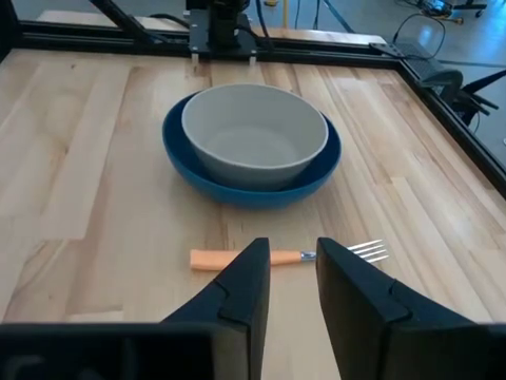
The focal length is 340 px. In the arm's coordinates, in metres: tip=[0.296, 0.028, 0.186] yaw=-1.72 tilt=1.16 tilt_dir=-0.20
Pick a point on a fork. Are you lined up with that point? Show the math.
Fork: at (208, 260)
Where the gripper would land, going straight down: below the image
Error right in the image ≈ -0.044 m
Error up in the image ≈ 0.128 m
Image right, in the arm's axes = (cos(yaw), sin(yaw)) = (cos(-1.72), sin(-1.72)) = (-0.149, -0.989)
Image up, in the arm's axes = (-sin(yaw), cos(yaw)) = (0.989, -0.149)
Move = error right × image right + error up × image up = -0.044 × (-0.149, -0.989) + 0.128 × (0.989, -0.149) = (0.133, 0.024) m
Target = tip + move = (0.296, 0.028) + (0.133, 0.024) = (0.429, 0.052) m
Distance to move = √(0.133² + 0.024²) = 0.135 m
Lined up (within 0.02 m)? 0.135 ≥ 0.02, so no
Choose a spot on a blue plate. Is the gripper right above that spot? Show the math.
Blue plate: at (254, 200)
Where the gripper would land, going straight down: below the image
Error right in the image ≈ -0.004 m
Error up in the image ≈ 0.186 m
Image right, in the arm's axes = (cos(yaw), sin(yaw)) = (cos(-1.72), sin(-1.72)) = (-0.149, -0.989)
Image up, in the arm's axes = (-sin(yaw), cos(yaw)) = (0.989, -0.149)
Move = error right × image right + error up × image up = -0.004 × (-0.149, -0.989) + 0.186 × (0.989, -0.149) = (0.185, -0.024) m
Target = tip + move = (0.296, 0.028) + (0.185, -0.024) = (0.481, 0.004) m
Distance to move = √(0.185² + (-0.024)²) = 0.187 m
Lined up (within 0.02 m)? 0.187 ≥ 0.02, so no
